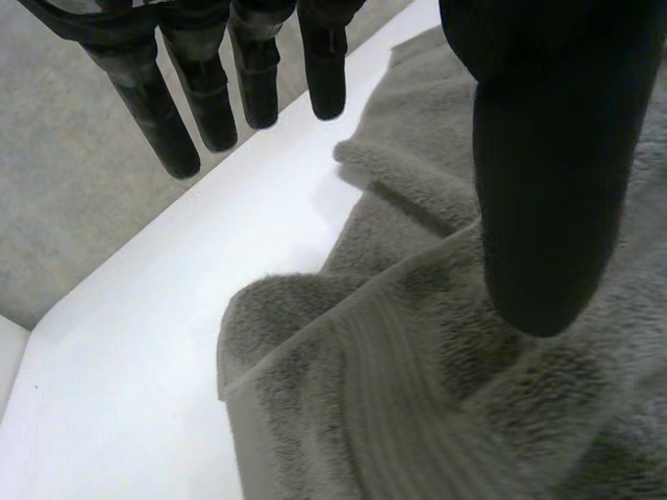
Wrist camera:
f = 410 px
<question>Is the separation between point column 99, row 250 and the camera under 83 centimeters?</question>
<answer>yes</answer>
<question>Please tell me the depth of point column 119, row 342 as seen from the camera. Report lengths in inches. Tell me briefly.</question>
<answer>Point column 119, row 342 lies at roughly 16.5 inches from the camera.</answer>
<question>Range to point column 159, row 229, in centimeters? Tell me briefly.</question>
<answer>Along the camera's viewing axis, point column 159, row 229 is 60.3 centimeters out.</answer>
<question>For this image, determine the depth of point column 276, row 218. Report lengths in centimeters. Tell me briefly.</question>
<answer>The distance from the camera to point column 276, row 218 is 43.6 centimeters.</answer>
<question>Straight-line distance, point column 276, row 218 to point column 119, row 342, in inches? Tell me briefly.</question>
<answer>Measured in 3D, the distance from point column 276, row 218 to point column 119, row 342 is 8.1 inches.</answer>
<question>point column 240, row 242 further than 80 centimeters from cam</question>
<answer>no</answer>
